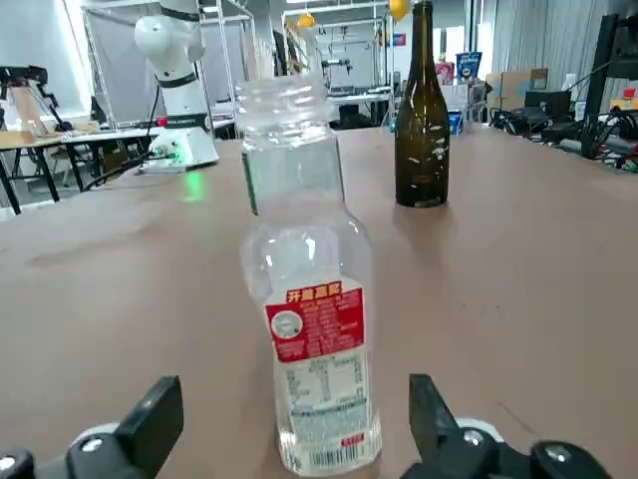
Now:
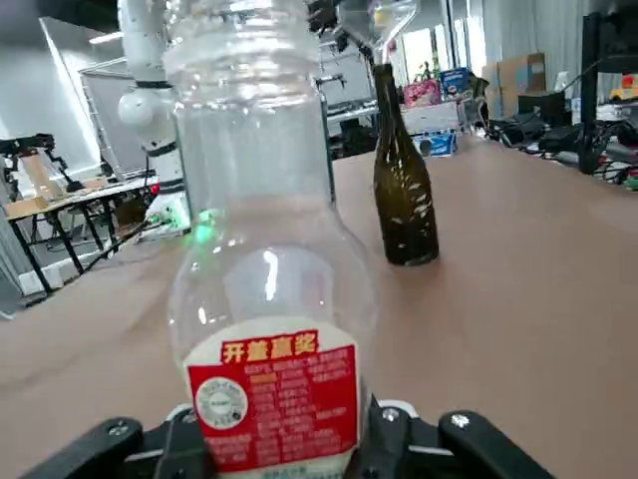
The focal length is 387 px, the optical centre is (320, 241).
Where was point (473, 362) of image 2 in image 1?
[481, 274]
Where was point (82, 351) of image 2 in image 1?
[86, 246]
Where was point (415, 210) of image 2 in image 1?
[433, 151]
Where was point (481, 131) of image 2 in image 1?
[486, 123]
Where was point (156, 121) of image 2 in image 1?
[171, 51]
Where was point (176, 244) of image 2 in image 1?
[177, 179]
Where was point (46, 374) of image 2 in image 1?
[50, 260]
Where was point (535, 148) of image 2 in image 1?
[538, 137]
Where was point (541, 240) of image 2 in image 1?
[544, 200]
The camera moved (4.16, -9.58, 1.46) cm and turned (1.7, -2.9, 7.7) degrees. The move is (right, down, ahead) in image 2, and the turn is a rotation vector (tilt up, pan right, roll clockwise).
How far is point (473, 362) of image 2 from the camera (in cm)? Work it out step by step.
Same point in image 1: (481, 274)
Lens distortion: small
Corrected for the turn = (481, 274) rotated by (-1.7, 2.9, -7.7) degrees = (509, 263)
Disparity in y = 263 - 362 = -99 px
Pixels from centre = 263 - 241 = 22 px
Depth = (focal length · move down - pixels from centre · move ahead) / disparity = (387 · (-9.58) - 22 · 1.46) / (-99) = (-3707.46 - 32.12) / (-99) = -3739.58 / (-99) = 37.8 cm
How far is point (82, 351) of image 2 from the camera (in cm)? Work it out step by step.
Same point in image 1: (86, 246)
Lens distortion: small
Corrected for the turn = (86, 246) rotated by (-1.7, 2.9, -7.7) degrees = (115, 286)
Disparity in y = 286 - 351 = -65 px
Pixels from centre = 286 - 241 = 45 px
Depth = (focal length · move down - pixels from centre · move ahead) / disparity = (387 · (-9.58) - 45 · 1.46) / (-65) = (-3707.46 - 65.7) / (-65) = -3773.16 / (-65) = 58.0 cm
